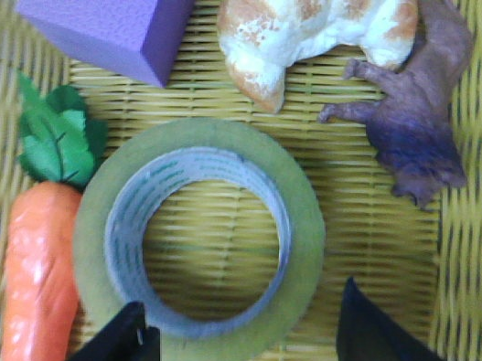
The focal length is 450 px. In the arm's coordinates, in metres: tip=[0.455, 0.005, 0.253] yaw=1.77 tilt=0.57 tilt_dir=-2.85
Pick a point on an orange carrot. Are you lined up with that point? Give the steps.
Orange carrot: pixel (41, 290)
Spot straight below the gripper: (258, 321)
Error right in the image ≈ -0.103 m
Error up in the image ≈ 0.016 m
Image right, in the arm's axes = (cos(yaw), sin(yaw)) = (cos(1.77), sin(1.77)) = (-0.198, 0.980)
Image up, in the arm's axes = (-sin(yaw), cos(yaw)) = (-0.980, -0.198)
Move = error right × image right + error up × image up = -0.103 × (-0.198, 0.980) + 0.016 × (-0.980, -0.198) = (0.005, -0.104) m
New position = tip + move = (0.455, 0.005) + (0.005, -0.104) = (0.460, -0.099) m
Length of the move = √(0.005² + (-0.104)²) = 0.104 m
Lined up (within 0.02 m)? 0.104 ≥ 0.02, so no
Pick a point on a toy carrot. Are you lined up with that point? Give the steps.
Toy carrot: pixel (63, 141)
Spot straight below the gripper: (258, 321)
Error right in the image ≈ -0.095 m
Error up in the image ≈ 0.087 m
Image right, in the arm's axes = (cos(yaw), sin(yaw)) = (cos(1.77), sin(1.77)) = (-0.198, 0.980)
Image up, in the arm's axes = (-sin(yaw), cos(yaw)) = (-0.980, -0.198)
Move = error right × image right + error up × image up = -0.095 × (-0.198, 0.980) + 0.087 × (-0.980, -0.198) = (-0.066, -0.110) m
New position = tip + move = (0.455, 0.005) + (-0.066, -0.110) = (0.389, -0.105) m
Length of the move = √((-0.066)² + (-0.110)²) = 0.128 m
Lined up (within 0.02 m)? 0.128 ≥ 0.02, so no
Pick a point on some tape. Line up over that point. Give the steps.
Tape: pixel (176, 154)
Spot straight below the gripper: (258, 321)
Error right in the image ≈ -0.036 m
Error up in the image ≈ 0.075 m
Image right, in the arm's axes = (cos(yaw), sin(yaw)) = (cos(1.77), sin(1.77)) = (-0.198, 0.980)
Image up, in the arm's axes = (-sin(yaw), cos(yaw)) = (-0.980, -0.198)
Move = error right × image right + error up × image up = -0.036 × (-0.198, 0.980) + 0.075 × (-0.980, -0.198) = (-0.066, -0.050) m
New position = tip + move = (0.455, 0.005) + (-0.066, -0.050) = (0.389, -0.045) m
Length of the move = √((-0.066)² + (-0.050)²) = 0.083 m
Lined up to begin with (within 0.02 m)? 0.083 ≥ 0.02, so no
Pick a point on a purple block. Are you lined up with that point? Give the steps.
Purple block: pixel (131, 38)
Spot straight below the gripper: (258, 321)
Error right in the image ≈ -0.053 m
Error up in the image ≈ 0.123 m
Image right, in the arm's axes = (cos(yaw), sin(yaw)) = (cos(1.77), sin(1.77)) = (-0.198, 0.980)
Image up, in the arm's axes = (-sin(yaw), cos(yaw)) = (-0.980, -0.198)
Move = error right × image right + error up × image up = -0.053 × (-0.198, 0.980) + 0.123 × (-0.980, -0.198) = (-0.110, -0.076) m
New position = tip + move = (0.455, 0.005) + (-0.110, -0.076) = (0.345, -0.071) m
Length of the move = √((-0.110)² + (-0.076)²) = 0.134 m
Lined up (within 0.02 m)? 0.134 ≥ 0.02, so no
